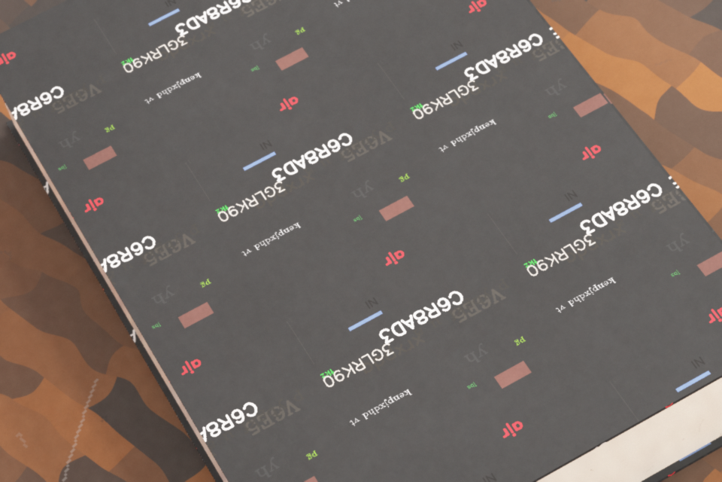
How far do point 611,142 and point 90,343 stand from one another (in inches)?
5.33

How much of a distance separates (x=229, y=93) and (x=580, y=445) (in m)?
0.129

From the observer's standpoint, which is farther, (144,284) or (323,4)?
(323,4)

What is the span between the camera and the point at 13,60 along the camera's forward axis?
0.566m

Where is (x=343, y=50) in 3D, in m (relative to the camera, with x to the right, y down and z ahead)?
(-0.004, -0.046, 0.554)

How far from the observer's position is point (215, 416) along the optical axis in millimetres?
503

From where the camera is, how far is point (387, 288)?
1.691ft

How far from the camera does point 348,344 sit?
20.03 inches

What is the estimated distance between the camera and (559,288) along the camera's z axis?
51.0 centimetres

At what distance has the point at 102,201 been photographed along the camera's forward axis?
53.9 centimetres

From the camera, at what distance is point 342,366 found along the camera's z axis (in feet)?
1.660

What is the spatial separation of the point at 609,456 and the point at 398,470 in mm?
47

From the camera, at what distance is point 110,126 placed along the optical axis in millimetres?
551

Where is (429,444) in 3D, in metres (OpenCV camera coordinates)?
(0.015, 0.044, 0.492)

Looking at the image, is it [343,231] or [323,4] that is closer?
[343,231]

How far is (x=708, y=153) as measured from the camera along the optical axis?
56.4cm

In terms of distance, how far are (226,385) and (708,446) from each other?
110 mm

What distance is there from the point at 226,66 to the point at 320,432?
10.5cm

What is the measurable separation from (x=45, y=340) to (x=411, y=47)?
114 mm

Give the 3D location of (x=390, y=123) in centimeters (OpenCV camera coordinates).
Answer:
(0.7, -2.8, 54.1)
